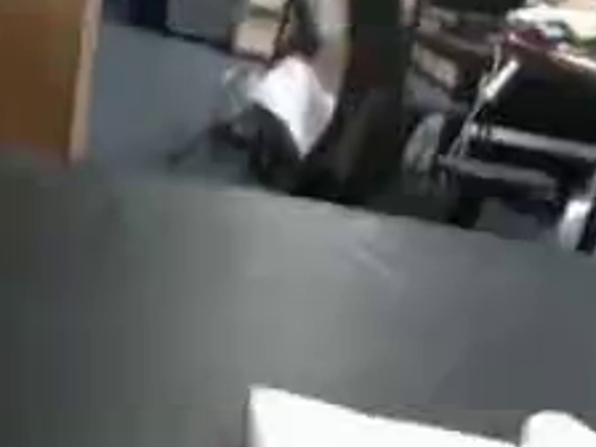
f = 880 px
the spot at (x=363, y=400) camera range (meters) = 0.37
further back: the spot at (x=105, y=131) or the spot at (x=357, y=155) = spot at (x=105, y=131)
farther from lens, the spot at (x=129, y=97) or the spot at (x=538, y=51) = spot at (x=129, y=97)
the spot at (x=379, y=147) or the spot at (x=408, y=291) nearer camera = spot at (x=408, y=291)
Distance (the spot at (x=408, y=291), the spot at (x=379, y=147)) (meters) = 1.21
